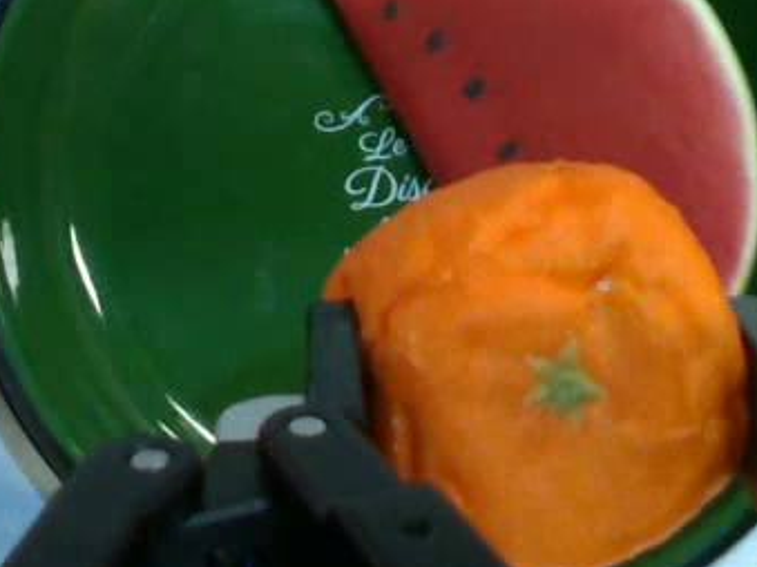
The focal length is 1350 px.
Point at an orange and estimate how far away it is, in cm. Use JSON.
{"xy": [550, 335], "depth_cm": 16.2}
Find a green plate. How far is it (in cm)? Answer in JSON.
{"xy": [168, 117], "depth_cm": 35.2}
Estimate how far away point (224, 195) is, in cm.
34.8
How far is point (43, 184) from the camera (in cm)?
33.4
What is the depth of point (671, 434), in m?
0.159
